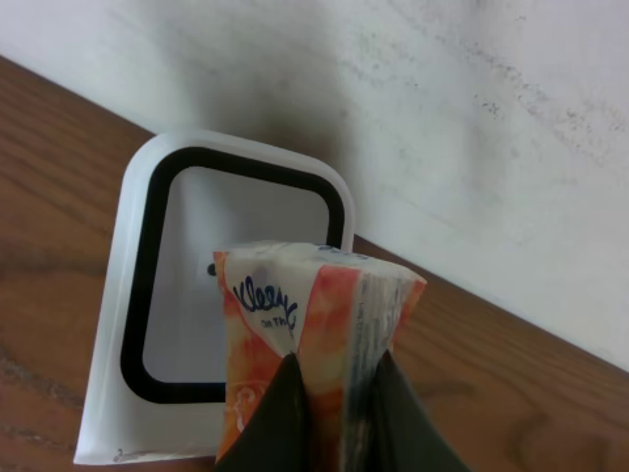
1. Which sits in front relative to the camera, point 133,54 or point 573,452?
Point 133,54.
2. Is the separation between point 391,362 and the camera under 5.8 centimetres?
No.
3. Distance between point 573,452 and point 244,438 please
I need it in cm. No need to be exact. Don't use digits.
Thirty-six centimetres.
